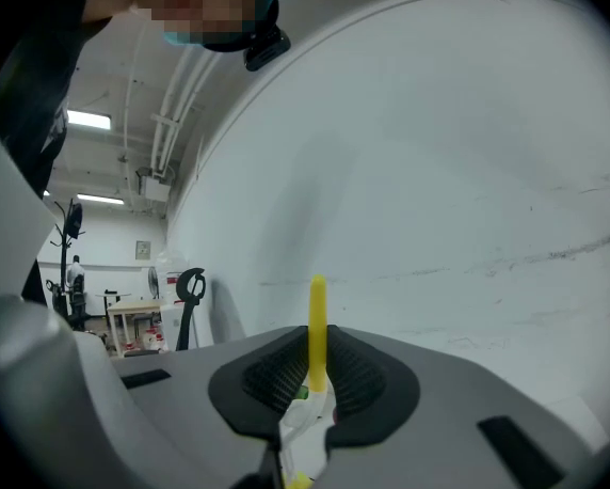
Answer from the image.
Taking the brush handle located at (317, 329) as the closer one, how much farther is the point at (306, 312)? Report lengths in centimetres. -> about 31.3 cm
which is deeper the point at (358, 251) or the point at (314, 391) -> the point at (358, 251)
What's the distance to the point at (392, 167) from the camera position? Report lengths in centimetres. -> about 28.8 cm
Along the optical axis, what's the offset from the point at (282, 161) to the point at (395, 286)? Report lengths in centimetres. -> about -26.3 cm
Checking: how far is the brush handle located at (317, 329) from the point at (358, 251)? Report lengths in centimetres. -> about 25.6 cm
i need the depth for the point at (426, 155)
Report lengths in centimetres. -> about 24.3 cm
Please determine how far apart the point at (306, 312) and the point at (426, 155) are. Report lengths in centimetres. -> about 45.9 cm
